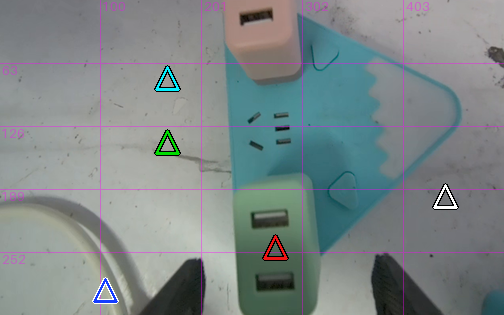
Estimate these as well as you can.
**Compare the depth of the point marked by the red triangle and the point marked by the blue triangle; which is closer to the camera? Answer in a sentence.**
Checking the point marked by the red triangle against the point marked by the blue triangle, the one with less depth is the point marked by the red triangle.

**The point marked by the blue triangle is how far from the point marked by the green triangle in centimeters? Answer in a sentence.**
The distance from the point marked by the green triangle to the point marked by the blue triangle is 7.8 cm.

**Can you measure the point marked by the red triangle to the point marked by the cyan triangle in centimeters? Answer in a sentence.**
distance from the point marked by the red triangle to the point marked by the cyan triangle is roughly 13.0 cm

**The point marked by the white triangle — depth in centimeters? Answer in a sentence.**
The camera is separated from the point marked by the white triangle by 16.3 cm.

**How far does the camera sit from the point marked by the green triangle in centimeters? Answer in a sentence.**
By my estimate, the point marked by the green triangle is 17.6 cm from the camera.

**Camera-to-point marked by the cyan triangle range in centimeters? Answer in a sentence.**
Along the camera's viewing axis, the point marked by the cyan triangle is 17.7 cm out.

